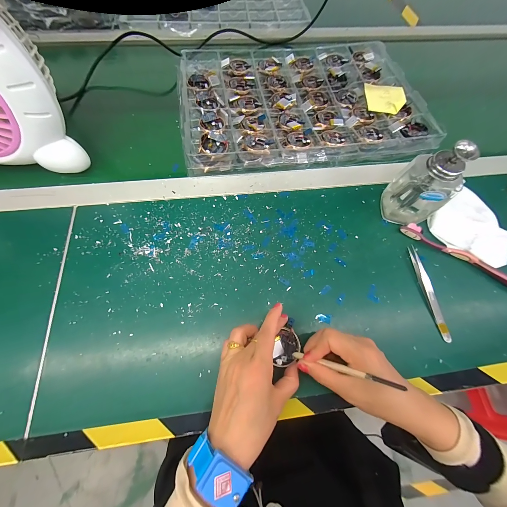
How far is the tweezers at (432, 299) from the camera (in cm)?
30.5
